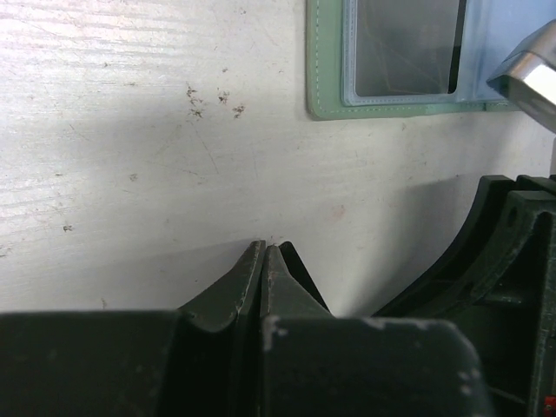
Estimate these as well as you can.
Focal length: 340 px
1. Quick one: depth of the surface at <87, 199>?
~12.0 cm
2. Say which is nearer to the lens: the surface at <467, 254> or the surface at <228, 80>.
The surface at <228, 80>
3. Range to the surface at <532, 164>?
~20.7 cm
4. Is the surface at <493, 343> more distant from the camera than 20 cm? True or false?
False
